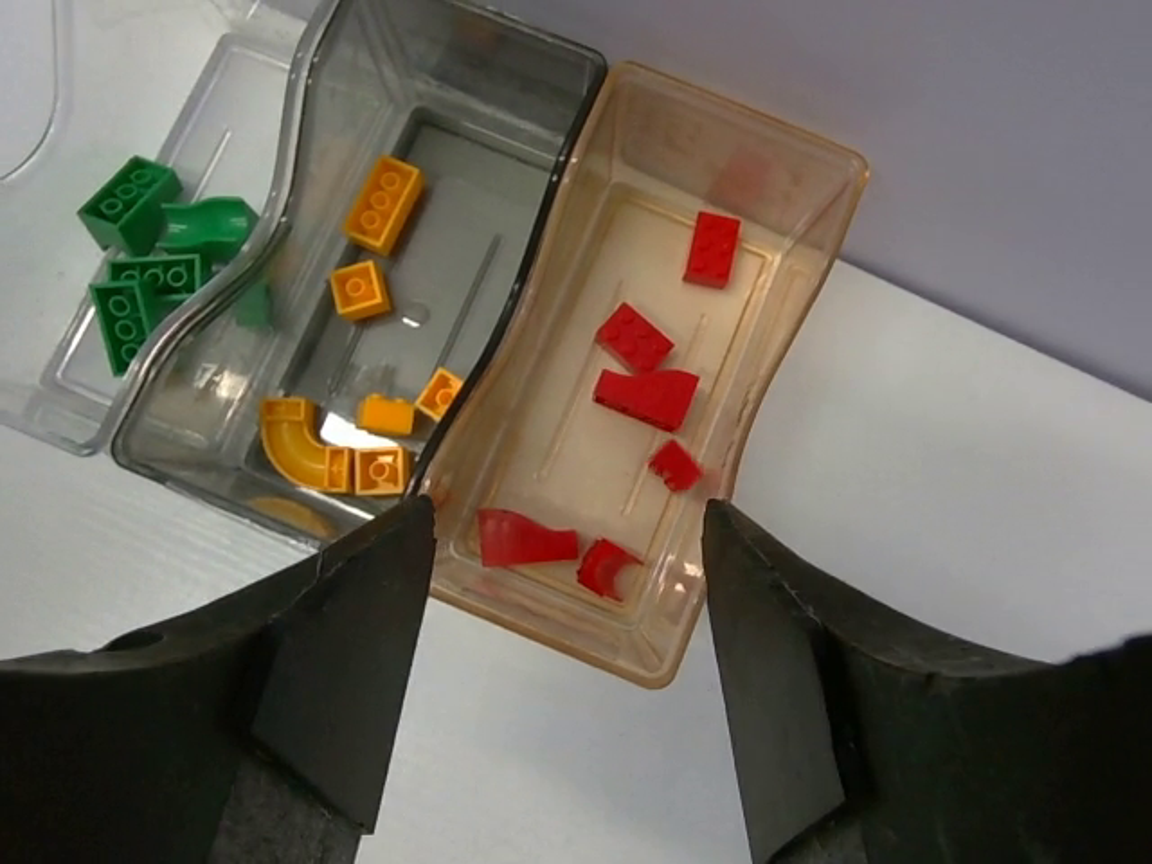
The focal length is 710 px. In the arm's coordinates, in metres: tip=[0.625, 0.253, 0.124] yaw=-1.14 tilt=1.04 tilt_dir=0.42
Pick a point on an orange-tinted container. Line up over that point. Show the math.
Orange-tinted container: pixel (670, 152)
Going straight down, the gripper lands at: (570, 526)
Gap right in the image ≈ 0.033 m
Gap up in the image ≈ 0.124 m
Image right, in the arm's axes = (cos(yaw), sin(yaw)) = (cos(-1.14), sin(-1.14)) = (0.418, -0.909)
Image up, in the arm's axes = (-sin(yaw), cos(yaw)) = (0.909, 0.418)
Move = gap right * image right + gap up * image up = 0.033 * (0.418, -0.909) + 0.124 * (0.909, 0.418) = (0.127, 0.022) m
Goal = tip + move = (0.625, 0.253) + (0.127, 0.022) = (0.752, 0.275) m
Distance to move = sqrt(0.127^2 + 0.022^2) = 0.129 m
Lined up already (within 0.02 m)? 0.129 >= 0.02, so no
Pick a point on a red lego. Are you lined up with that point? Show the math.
Red lego: pixel (630, 337)
Going straight down, the gripper lands at: (570, 526)
Gap right in the image ≈ 0.020 m
Gap up in the image ≈ 0.066 m
Image right, in the arm's axes = (cos(yaw), sin(yaw)) = (cos(-1.14), sin(-1.14)) = (0.418, -0.909)
Image up, in the arm's axes = (-sin(yaw), cos(yaw)) = (0.909, 0.418)
Move = gap right * image right + gap up * image up = 0.020 * (0.418, -0.909) + 0.066 * (0.909, 0.418) = (0.068, 0.009) m
Goal = tip + move = (0.625, 0.253) + (0.068, 0.009) = (0.693, 0.262) m
Distance to move = sqrt(0.068^2 + 0.009^2) = 0.069 m
Lined up (within 0.02 m)? 0.069 >= 0.02, so no
